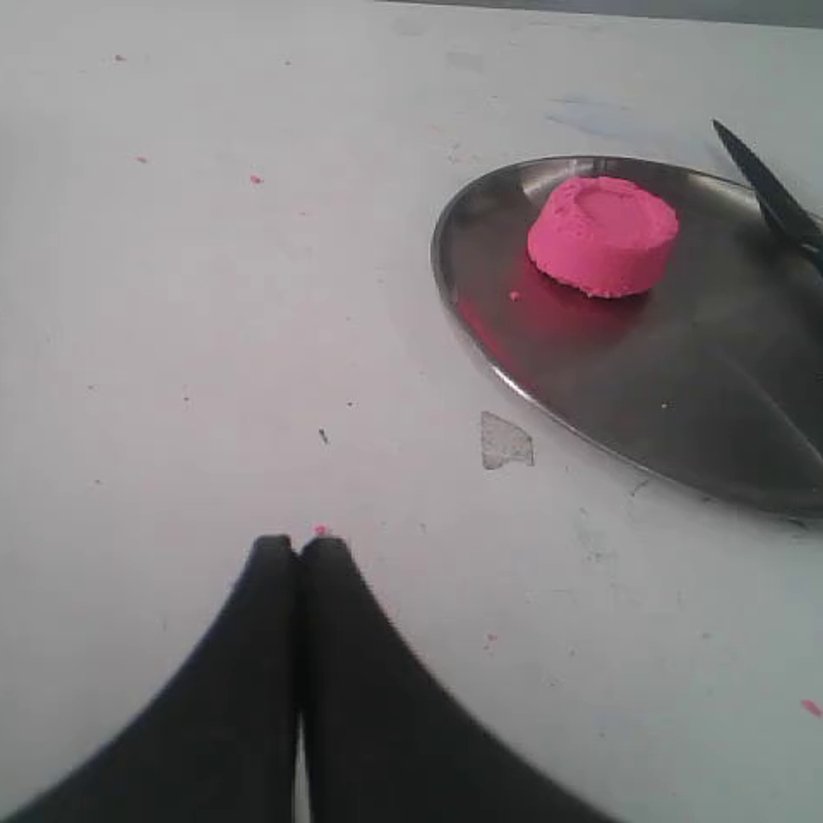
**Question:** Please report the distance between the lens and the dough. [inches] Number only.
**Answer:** 16

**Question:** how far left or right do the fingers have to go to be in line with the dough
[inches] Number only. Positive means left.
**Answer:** -6

